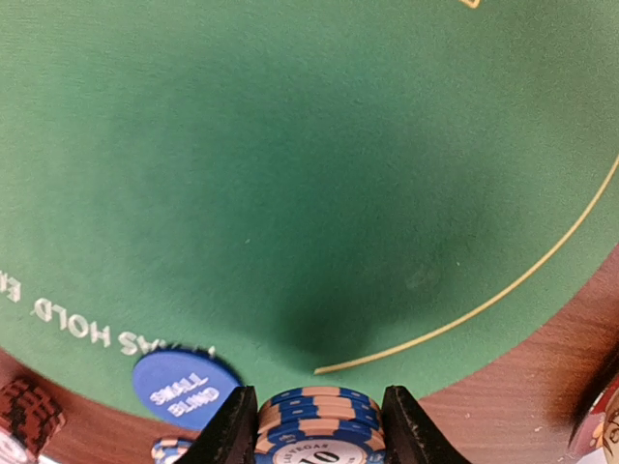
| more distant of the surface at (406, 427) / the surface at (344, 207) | The surface at (344, 207) |
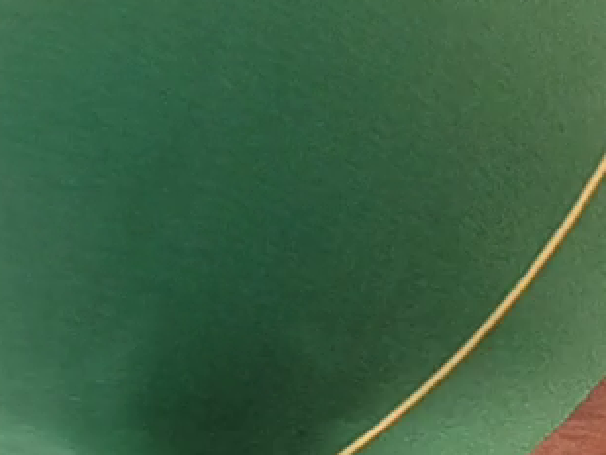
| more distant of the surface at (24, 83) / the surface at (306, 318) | The surface at (306, 318) |
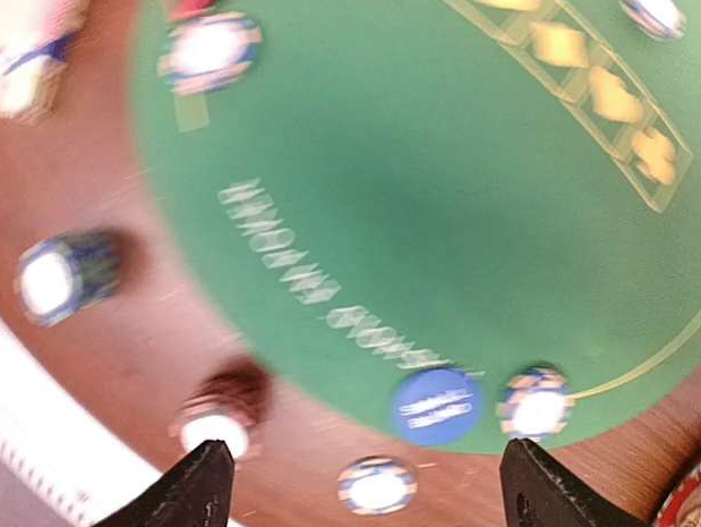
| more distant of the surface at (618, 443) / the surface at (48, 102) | The surface at (618, 443) |
